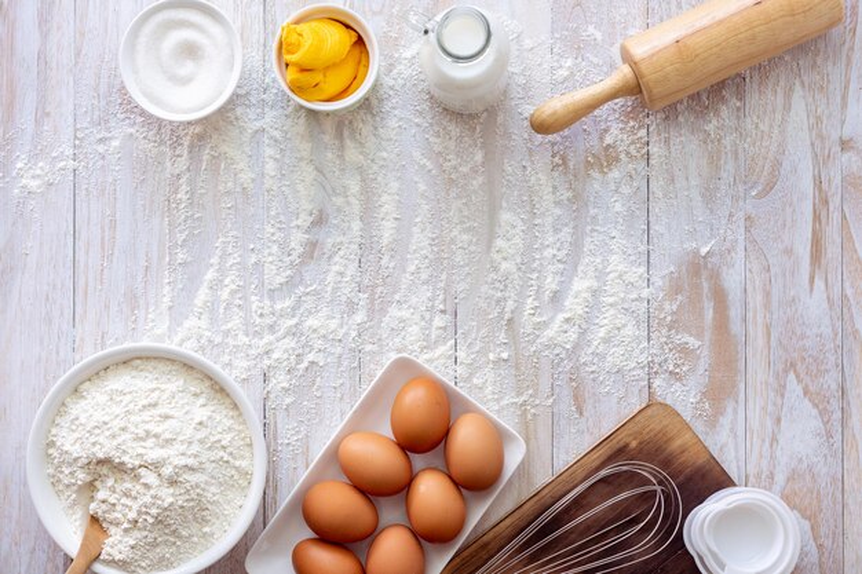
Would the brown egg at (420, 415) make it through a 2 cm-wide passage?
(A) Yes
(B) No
B
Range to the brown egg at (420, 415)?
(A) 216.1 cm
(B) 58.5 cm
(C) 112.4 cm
C
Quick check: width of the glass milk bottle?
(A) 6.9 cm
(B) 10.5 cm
A
